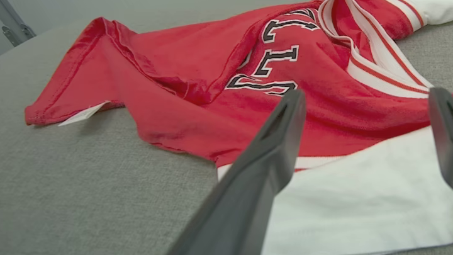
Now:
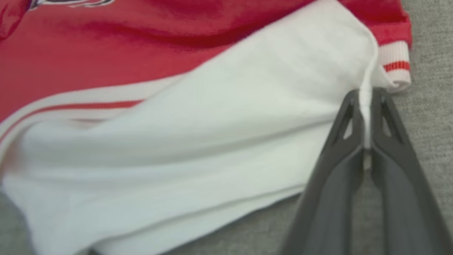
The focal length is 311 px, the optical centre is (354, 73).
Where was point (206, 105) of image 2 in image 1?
[373, 172]
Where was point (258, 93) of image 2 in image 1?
[402, 169]
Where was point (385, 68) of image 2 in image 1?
out of view
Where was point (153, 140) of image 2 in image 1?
[344, 188]
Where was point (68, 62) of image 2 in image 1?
hidden
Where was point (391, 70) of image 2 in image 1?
out of view
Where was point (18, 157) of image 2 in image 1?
hidden
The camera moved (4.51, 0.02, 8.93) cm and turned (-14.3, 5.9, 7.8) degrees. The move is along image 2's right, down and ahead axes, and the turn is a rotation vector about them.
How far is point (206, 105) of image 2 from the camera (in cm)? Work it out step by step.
Same point in image 1: (373, 172)
Lens distortion: small
With the camera's turn undone = (373, 172) rotated by (14.3, -5.9, -7.8) degrees = (348, 90)
Disparity in x = 348 - 206 = 142 px
Pixels from centre = 348 - 354 = -6 px
Depth = (focal length * move right - pixels from centre * move ahead) / disparity = (311 * 4.51 - (-6) * 8.93) / 142 = (1402.61 - (-53.58)) / 142 = 1456.19 / 142 = 10.3 cm
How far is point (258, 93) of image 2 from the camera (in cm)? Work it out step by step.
Same point in image 1: (402, 169)
Lens distortion: small
With the camera's turn undone = (402, 169) rotated by (14.3, -5.9, -7.8) degrees = (375, 83)
Disparity in x = 375 - 258 = 117 px
Pixels from centre = 375 - 354 = 21 px
Depth = (focal length * move right - pixels from centre * move ahead) / disparity = (311 * 4.51 - 21 * 8.93) / 117 = (1402.61 - 187.53) / 117 = 1215.08 / 117 = 10.4 cm
